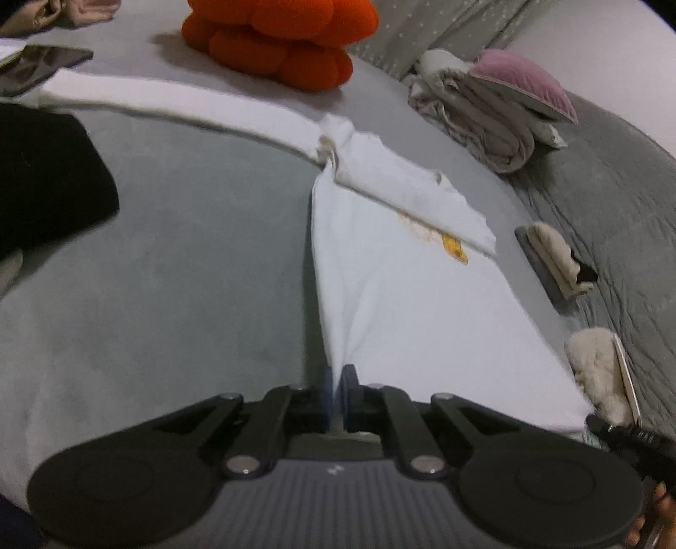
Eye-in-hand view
In this photo, of point [319, 411] and point [68, 280], the one closer to the camera is point [319, 411].
Judging by eye, point [145, 374] is 129 millimeters from the camera.
From the viewpoint of this photo, point [352, 48] is 1658 millimeters away.
Seen from the camera, point [503, 119] lies at a depth of 858 millimeters.
Along the camera's viewing axis, point [101, 369] is 117 millimeters out.
The picture puts point [449, 281] at a depth of 303 millimeters.
The actual distance between point [68, 280] and point [145, 374] is close to 70 millimeters.
